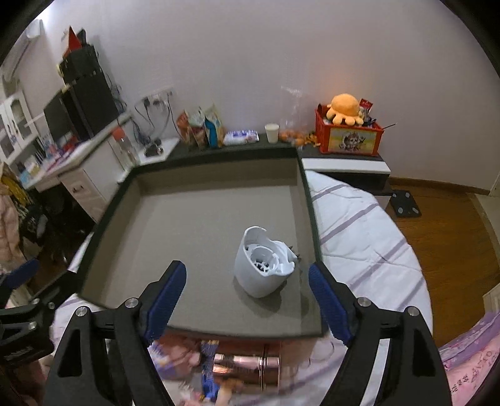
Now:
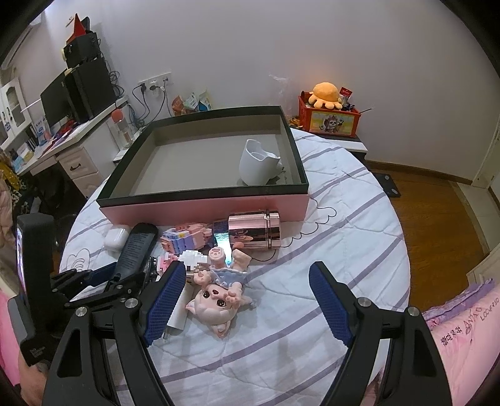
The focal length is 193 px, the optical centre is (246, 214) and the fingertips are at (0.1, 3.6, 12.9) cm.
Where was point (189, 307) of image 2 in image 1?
out of view
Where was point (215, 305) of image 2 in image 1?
out of view
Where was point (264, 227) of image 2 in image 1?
[259, 368]
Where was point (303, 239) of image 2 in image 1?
[311, 368]
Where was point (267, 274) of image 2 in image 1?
[262, 404]
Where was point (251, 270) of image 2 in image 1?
[240, 402]
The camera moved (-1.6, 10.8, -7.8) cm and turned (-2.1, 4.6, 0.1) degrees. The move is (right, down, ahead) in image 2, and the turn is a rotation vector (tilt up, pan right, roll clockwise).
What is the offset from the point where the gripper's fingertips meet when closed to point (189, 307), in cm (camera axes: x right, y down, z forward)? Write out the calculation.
Match in image 1: out of view, so can't triangulate
Depth by eye ≈ 16.4 cm
Right of the camera ≈ -5.5 cm
Down from the camera ≈ 9.0 cm
From the fingertips = (right, down, depth) - fingertips = (-5.5, 9.0, 16.4) - (0.1, 3.6, 12.9) = (-5.6, 5.4, 3.5) cm
Would closing now pinch that exact spot? no
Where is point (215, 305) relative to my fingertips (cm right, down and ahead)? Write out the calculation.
Match in image 1: out of view, so can't triangulate
Depth by eye ≈ 15.2 cm
Right of the camera ≈ -2.7 cm
Down from the camera ≈ 7.9 cm
From the fingertips = (right, down, depth) - fingertips = (-2.7, 7.9, 15.2) - (0.1, 3.6, 12.9) = (-2.8, 4.3, 2.3) cm
Would closing now pinch that exact spot? no
